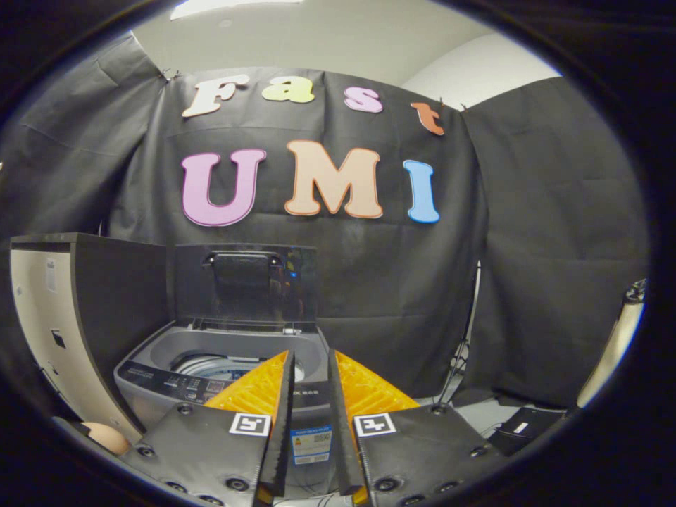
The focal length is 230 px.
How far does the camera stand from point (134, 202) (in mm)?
577

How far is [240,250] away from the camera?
0.481m

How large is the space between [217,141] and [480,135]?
1.198 meters

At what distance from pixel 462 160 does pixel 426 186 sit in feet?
1.027

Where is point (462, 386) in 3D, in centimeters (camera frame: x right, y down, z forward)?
(70.4, 81.3, 91.7)

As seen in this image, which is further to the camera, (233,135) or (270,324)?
(233,135)

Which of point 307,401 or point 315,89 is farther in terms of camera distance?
point 315,89

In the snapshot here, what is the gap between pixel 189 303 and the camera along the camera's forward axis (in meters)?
0.446

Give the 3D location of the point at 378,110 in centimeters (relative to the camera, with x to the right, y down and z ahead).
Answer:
(18.8, -69.7, 79.5)

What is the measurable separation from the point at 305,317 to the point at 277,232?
325mm

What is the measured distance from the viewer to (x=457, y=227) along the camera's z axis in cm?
83.5

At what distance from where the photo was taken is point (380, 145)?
0.772 metres

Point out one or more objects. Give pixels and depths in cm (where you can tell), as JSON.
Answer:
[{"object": "tall cabinet", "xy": [73, 309]}, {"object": "control panel", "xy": [175, 383], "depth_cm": 22.3}, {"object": "black box", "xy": [521, 428]}, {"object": "pale post", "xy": [616, 345]}, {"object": "grey top-loading washing machine", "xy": [144, 383], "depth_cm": 19.3}]

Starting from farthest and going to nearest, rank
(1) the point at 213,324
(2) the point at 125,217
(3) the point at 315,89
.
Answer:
(3) the point at 315,89 → (2) the point at 125,217 → (1) the point at 213,324

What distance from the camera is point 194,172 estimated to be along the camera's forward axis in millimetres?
630

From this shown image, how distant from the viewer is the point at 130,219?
1.877 feet

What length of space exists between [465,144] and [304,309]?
111.6cm

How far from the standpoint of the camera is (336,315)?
726mm
